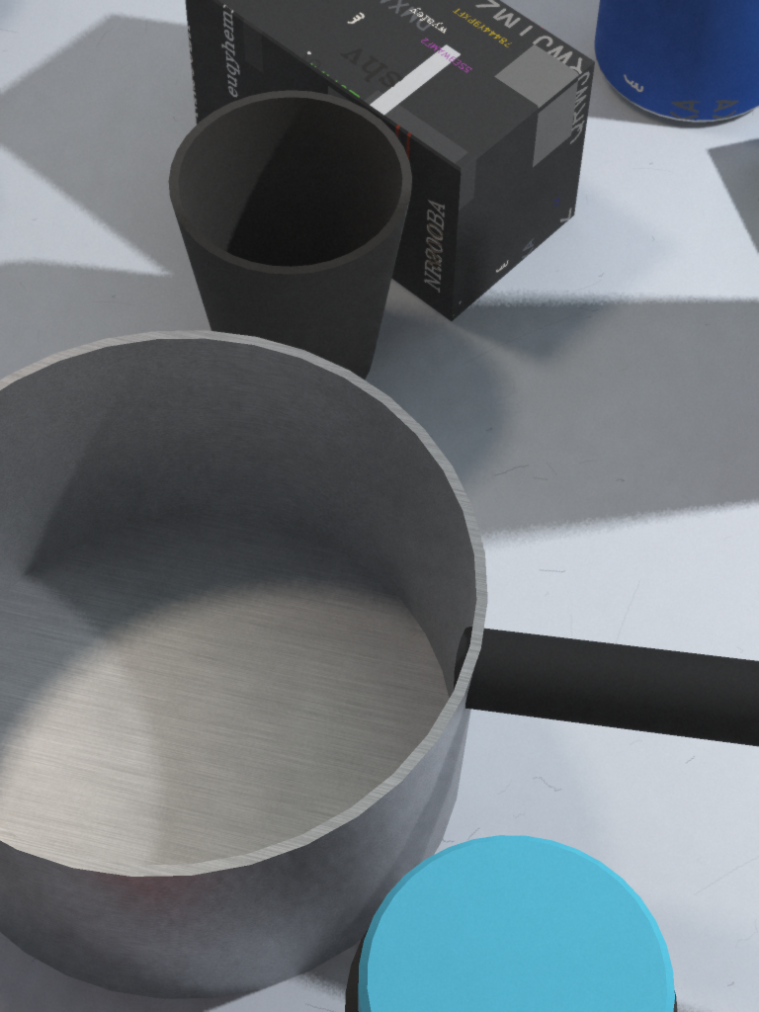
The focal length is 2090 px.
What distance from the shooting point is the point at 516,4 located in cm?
81.4

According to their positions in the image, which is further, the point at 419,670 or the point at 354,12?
the point at 354,12

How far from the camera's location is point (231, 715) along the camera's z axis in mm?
641

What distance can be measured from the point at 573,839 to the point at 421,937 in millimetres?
160

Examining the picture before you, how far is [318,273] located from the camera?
0.629 metres

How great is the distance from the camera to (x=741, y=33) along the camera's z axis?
2.427ft

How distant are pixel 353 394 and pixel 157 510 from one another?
0.340 ft

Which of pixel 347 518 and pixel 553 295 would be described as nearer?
pixel 347 518

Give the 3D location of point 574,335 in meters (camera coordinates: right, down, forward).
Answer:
(0.068, -0.059, 0.727)

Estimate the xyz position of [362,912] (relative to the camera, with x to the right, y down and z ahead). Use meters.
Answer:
(-0.005, 0.115, 0.588)

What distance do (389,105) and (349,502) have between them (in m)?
0.133

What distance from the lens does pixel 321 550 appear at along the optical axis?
26.50 inches

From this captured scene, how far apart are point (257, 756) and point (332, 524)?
0.261ft

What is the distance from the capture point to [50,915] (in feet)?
1.822

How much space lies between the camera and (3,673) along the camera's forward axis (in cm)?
64.8

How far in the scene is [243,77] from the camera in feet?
2.370

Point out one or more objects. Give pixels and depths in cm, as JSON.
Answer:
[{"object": "box", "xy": [444, 103], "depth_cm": 67.8}]

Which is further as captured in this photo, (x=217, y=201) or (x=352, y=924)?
(x=217, y=201)
